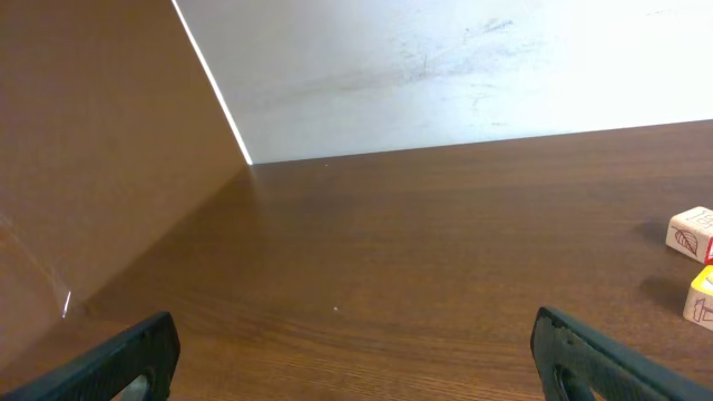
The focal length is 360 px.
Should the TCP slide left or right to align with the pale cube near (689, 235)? Right
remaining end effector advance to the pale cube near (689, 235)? About 0.18m
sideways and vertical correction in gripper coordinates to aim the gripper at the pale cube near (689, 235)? Right by 0.27m / down by 0.08m
